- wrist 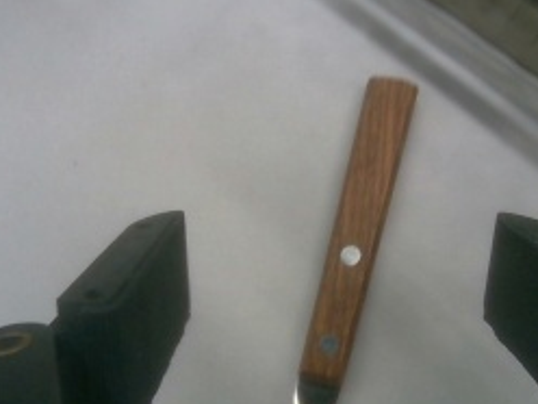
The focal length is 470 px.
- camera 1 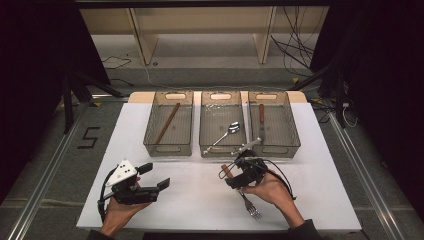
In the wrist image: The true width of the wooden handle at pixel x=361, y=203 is 1.4 centimetres.
